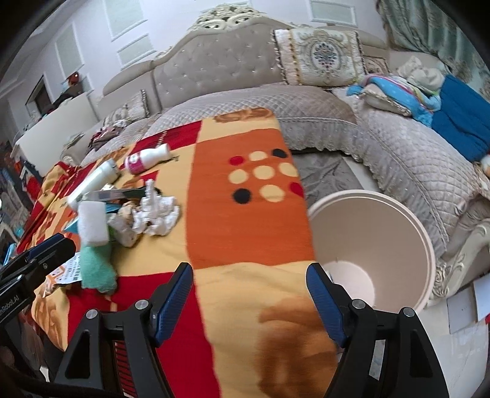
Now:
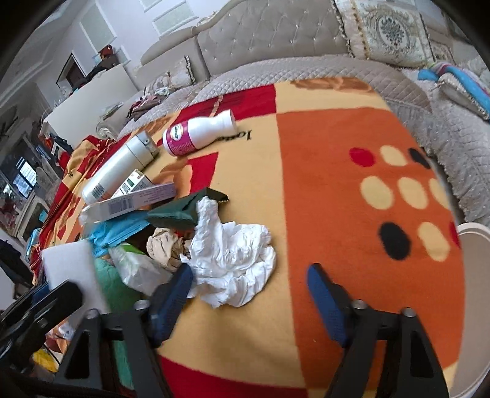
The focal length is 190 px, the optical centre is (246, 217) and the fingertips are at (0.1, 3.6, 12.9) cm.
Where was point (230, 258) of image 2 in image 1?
[156, 208]
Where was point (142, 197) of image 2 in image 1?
[115, 193]
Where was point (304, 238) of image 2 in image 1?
[194, 202]
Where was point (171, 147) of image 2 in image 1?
[131, 168]
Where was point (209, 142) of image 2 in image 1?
[154, 164]
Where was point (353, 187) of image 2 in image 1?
[225, 176]
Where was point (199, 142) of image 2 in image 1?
[147, 165]
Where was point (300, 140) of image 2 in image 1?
[205, 156]
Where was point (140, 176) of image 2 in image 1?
[111, 186]
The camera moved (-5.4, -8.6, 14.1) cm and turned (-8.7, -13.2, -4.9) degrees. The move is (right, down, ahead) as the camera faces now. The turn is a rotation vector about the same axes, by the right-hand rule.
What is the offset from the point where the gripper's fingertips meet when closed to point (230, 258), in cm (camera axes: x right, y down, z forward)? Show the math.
Same point in image 1: (156, 208)
Lens distortion: small
Corrected for the turn = (156, 208) rotated by (8.7, 13.2, 4.9) degrees = (206, 175)
Parallax in y = 175 − 258 = -83 px
Pixels from centre = 175 − 217 = -42 px
Depth = (focal length × move down − pixels from centre × move ahead) / parallax = (190 × (-8.6) − (-42) × 14.1) / (-83) = (-1634 − (-592.2)) / (-83) = -1041.8 / (-83) = 12.6 cm
Right of the camera = (x − centre x) × depth / focal length = (230 − 246) × 12.6 / 190 = -1.1 cm
Down from the camera = (y − centre y) × depth / focal length = (258 − 217) × 12.6 / 190 = 2.7 cm
From the fingertips = (right, down, depth) − fingertips = (-1.1, 2.7, 12.6) − (0.1, 3.6, 12.9) = (-1.2, -0.9, -0.3) cm
If I closed now, would that point be between the fingertips? yes
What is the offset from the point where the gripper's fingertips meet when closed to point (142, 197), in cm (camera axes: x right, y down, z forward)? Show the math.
Same point in image 1: (115, 193)
Lens distortion: too large to triangulate
Depth ≈ 17.7 cm
Right of the camera ≈ -10.9 cm
Down from the camera ≈ -2.1 cm
From the fingertips = (right, down, depth) − fingertips = (-10.9, -2.1, 17.7) − (0.1, 3.6, 12.9) = (-11.0, -5.7, 4.8) cm
If I closed now, would that point be between the fingertips? no
